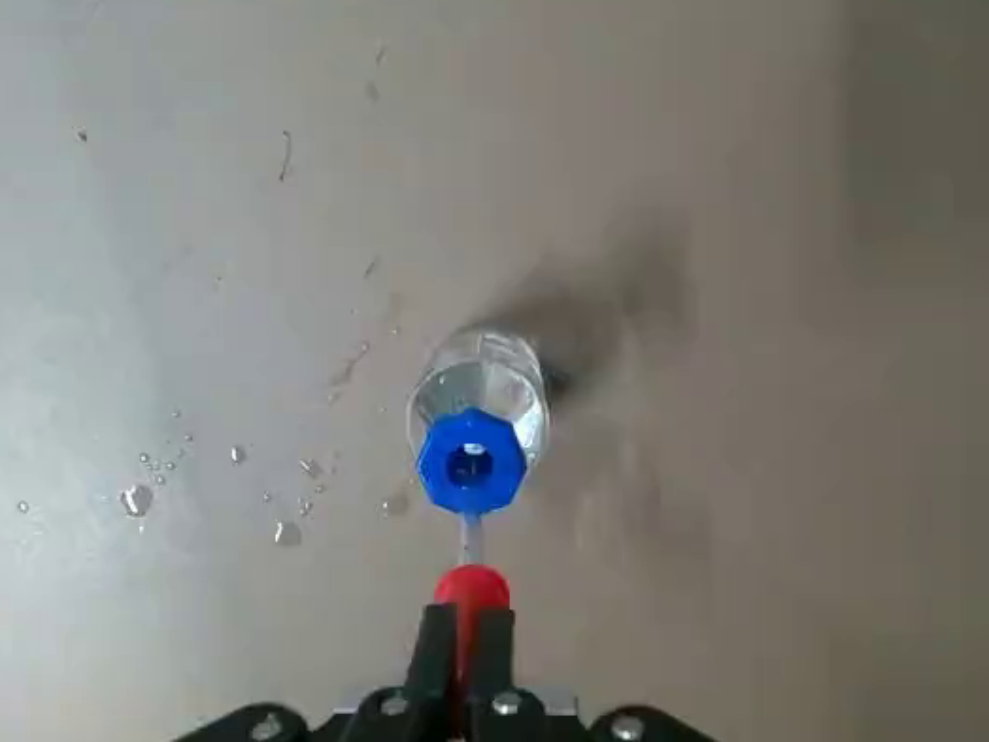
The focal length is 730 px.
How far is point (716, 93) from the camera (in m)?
0.308
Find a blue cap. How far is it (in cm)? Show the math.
Location: (469, 459)
Endpoints: (453, 510), (492, 415)
Apparent span = √((492 - 453)² + (510 - 415)²) = 103 px
Real span ≈ 3.4 cm
Distance from the camera = focal length × real span / apparent span = 730 × 3.4 / 103 = 24.1 cm
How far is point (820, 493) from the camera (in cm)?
36.0
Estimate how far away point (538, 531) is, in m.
0.363
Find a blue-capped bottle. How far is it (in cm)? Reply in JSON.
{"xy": [478, 420], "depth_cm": 23.7}
